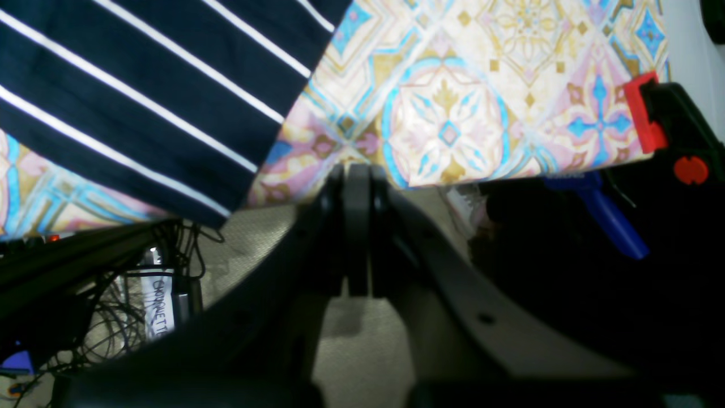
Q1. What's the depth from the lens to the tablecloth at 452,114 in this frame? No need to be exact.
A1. Depth: 18 cm.

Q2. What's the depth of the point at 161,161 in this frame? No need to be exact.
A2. Depth: 13 cm.

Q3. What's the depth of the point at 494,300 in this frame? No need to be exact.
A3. Depth: 6 cm.

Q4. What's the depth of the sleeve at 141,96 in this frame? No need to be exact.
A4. Depth: 13 cm.

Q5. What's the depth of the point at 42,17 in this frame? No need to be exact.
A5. Depth: 12 cm.

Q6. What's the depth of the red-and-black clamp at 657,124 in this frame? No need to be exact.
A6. Depth: 22 cm.

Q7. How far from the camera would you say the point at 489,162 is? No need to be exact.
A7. Roughly 19 cm.

